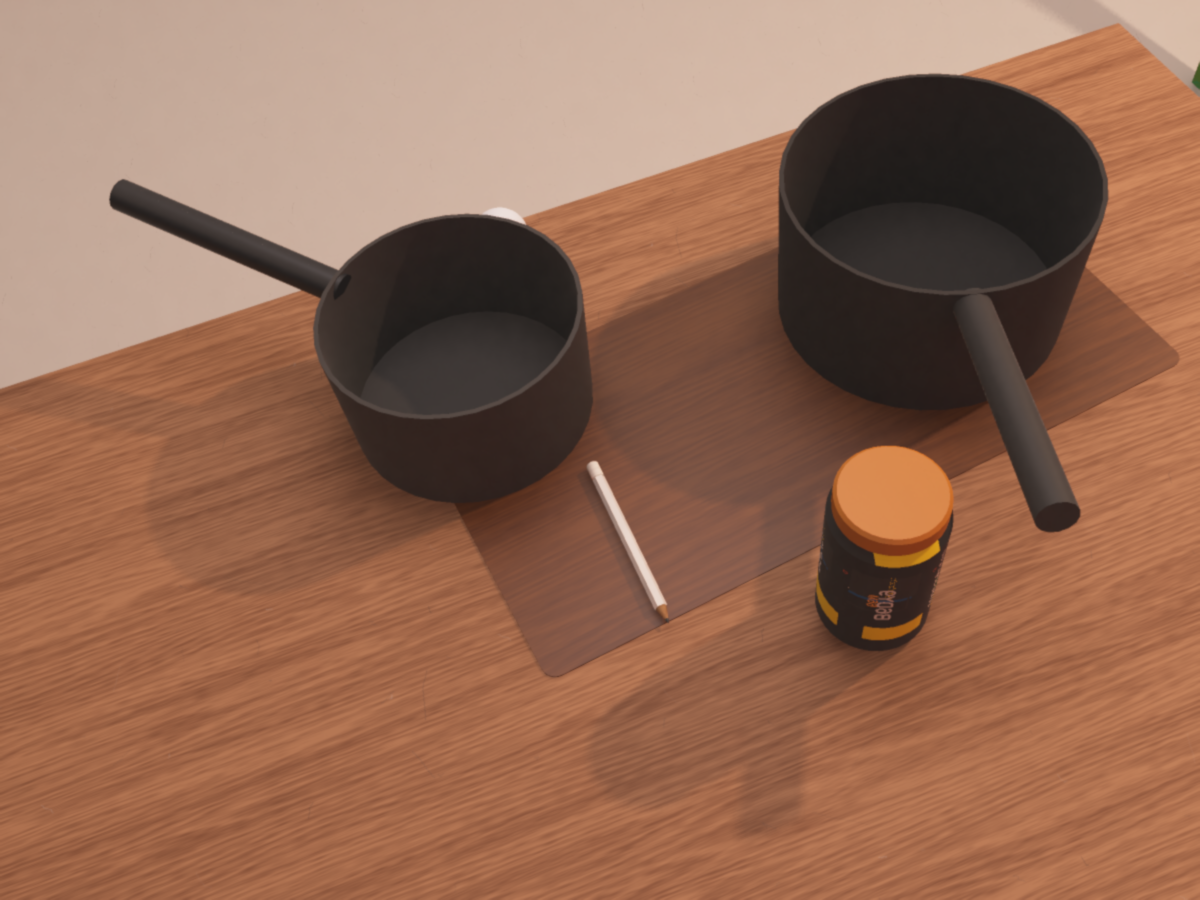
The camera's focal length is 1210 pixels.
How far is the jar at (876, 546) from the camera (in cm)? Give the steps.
Real span ≈ 6.4 cm
Endpoints: (822, 531), (941, 565)
Span in the image = √((941 - 822)² + (565 - 531)²) = 124 px
Depth = focal length × real span / span in the image = 1210 × 6.4 / 124 = 62.5 cm
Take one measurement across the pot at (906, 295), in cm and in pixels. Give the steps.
Real span ≈ 18.2 cm
Endpoints: (778, 284), (1068, 309)
Span in the image = √((1068 - 778)² + (309 - 284)²) = 291 px
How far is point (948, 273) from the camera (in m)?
0.86
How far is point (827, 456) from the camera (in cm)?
78.1
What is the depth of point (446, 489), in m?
0.77
